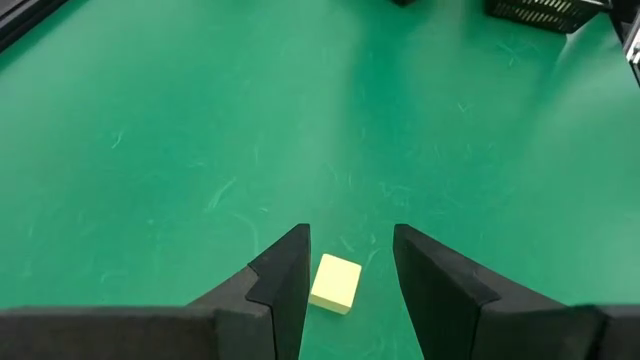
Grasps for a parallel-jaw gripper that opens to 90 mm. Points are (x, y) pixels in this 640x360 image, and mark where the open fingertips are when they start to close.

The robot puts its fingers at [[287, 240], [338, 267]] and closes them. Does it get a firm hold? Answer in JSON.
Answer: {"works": false, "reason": "finger_hits_object"}

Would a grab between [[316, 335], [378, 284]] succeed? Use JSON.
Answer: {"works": false, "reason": "slips"}

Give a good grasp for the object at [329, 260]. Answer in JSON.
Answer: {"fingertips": [[300, 276], [365, 298]]}

